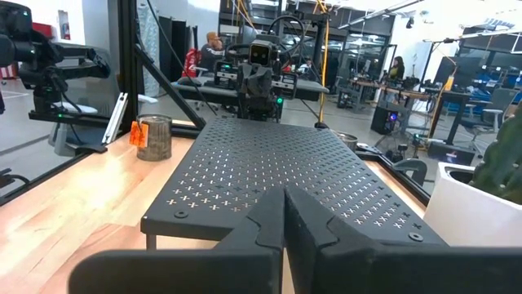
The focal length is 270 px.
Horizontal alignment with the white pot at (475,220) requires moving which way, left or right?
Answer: It's right for the white pot at (475,220).
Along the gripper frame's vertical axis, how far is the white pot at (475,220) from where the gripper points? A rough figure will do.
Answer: Move 5in down.
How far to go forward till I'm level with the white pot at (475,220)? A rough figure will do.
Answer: The white pot at (475,220): 6in.
